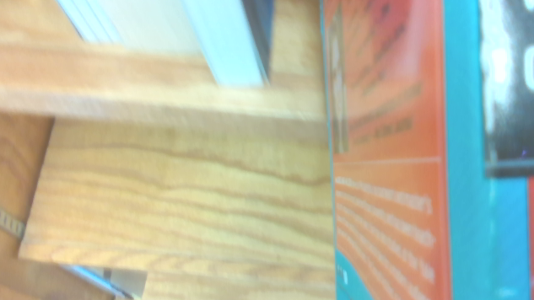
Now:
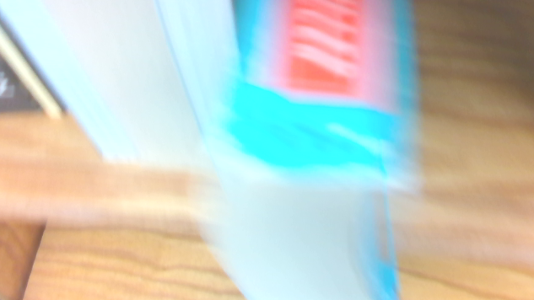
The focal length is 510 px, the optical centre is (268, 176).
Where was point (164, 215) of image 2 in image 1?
[154, 103]
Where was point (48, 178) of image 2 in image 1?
[26, 62]
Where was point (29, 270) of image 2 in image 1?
[33, 189]
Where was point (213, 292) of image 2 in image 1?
[220, 212]
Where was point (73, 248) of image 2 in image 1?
[78, 167]
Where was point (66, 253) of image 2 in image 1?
[70, 172]
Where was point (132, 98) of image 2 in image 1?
out of view
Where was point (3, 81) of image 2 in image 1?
out of view
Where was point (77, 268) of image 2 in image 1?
[82, 187]
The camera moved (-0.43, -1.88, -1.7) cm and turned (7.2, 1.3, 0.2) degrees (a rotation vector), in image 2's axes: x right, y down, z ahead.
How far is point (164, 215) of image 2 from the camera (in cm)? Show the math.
Match in image 1: (154, 103)
Lens distortion: small
With the camera's turn undone = (154, 103) rotated by (-7.2, -1.3, -0.2) degrees = (143, 168)
Shift in y = 168 − 215 = -47 px
Pixels from centre = 168 − 176 = -8 px
Depth = (focal length × move down − pixels from centre × move ahead) / shift = (510 × (-1.88) − (-8) × (-1.7)) / (-47) = (-958.8 − 13.6) / (-47) = -972.4 / (-47) = 20.7 cm
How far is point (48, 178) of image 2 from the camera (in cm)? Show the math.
Match in image 1: (26, 62)
Lens distortion: small
With the camera's turn undone = (26, 62) rotated by (-7.2, -1.3, -0.2) degrees = (16, 128)
Shift in y = 128 − 178 = -50 px
Pixels from centre = 128 − 176 = -48 px
Depth = (focal length × move down − pixels from centre × move ahead) / shift = (510 × (-1.88) − (-48) × (-1.7)) / (-50) = (-958.8 − 81.6) / (-50) = -1040.4 / (-50) = 20.8 cm
